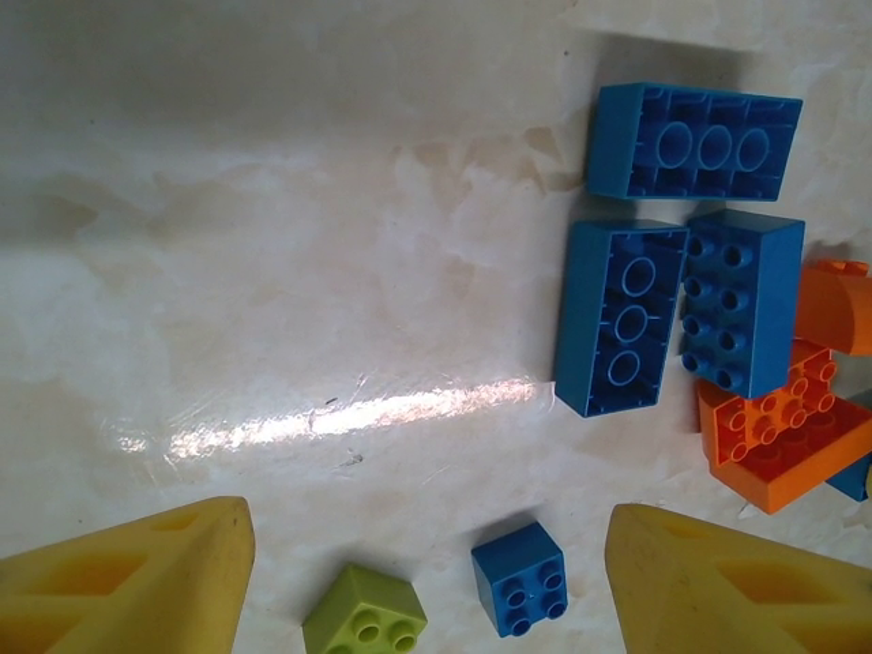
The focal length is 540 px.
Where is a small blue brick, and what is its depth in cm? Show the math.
Pixel: (522, 578)
Edge pixels: (504, 534), (540, 620)
Apparent size = sqrt((540 - 504)**2 + (620 - 534)**2) = 93 px
Real size ~ 3.6 cm
Depth = focal length * real size / apparent size = 540 * 3.6 / 93 = 20.9 cm
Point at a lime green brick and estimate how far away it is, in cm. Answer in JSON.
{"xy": [365, 616], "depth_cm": 18.3}
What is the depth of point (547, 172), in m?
0.172
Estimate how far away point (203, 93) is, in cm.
13.2
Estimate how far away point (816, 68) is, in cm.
19.5
